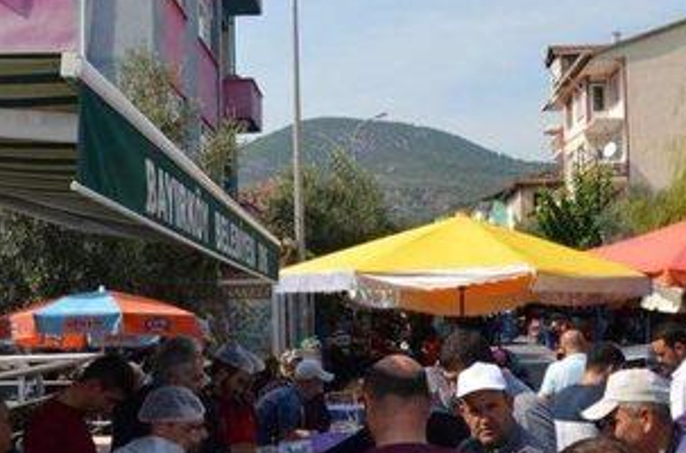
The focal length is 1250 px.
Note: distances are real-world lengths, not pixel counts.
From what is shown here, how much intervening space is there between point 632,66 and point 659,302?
46539 millimetres

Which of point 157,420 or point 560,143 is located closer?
point 157,420

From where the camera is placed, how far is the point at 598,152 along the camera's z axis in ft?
192

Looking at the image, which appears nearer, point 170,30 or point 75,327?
point 75,327

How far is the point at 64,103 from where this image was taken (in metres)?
3.68

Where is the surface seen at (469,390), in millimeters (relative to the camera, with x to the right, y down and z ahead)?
(518, 669, 5055)

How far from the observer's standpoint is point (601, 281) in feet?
29.6

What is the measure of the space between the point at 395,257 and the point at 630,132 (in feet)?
165

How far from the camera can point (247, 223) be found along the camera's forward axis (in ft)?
24.5

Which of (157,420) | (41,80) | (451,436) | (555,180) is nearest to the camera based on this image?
(41,80)

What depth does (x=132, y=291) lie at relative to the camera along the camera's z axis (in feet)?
62.2

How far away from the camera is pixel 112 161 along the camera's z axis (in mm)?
3742

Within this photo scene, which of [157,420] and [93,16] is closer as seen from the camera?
[157,420]

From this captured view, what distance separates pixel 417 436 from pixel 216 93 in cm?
2641

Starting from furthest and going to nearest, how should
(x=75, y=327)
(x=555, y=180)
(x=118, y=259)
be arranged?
(x=555, y=180) → (x=118, y=259) → (x=75, y=327)

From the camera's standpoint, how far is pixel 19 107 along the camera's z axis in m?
3.77

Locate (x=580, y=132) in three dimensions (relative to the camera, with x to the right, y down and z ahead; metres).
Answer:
(11.93, -4.68, 63.05)

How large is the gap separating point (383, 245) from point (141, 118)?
5.04m

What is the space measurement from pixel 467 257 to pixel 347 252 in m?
1.21

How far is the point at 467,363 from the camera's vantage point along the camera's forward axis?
26.3 feet

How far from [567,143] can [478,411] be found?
64377mm

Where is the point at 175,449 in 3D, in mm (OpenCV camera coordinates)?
(-591, 786, 4366)

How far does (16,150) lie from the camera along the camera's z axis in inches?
175
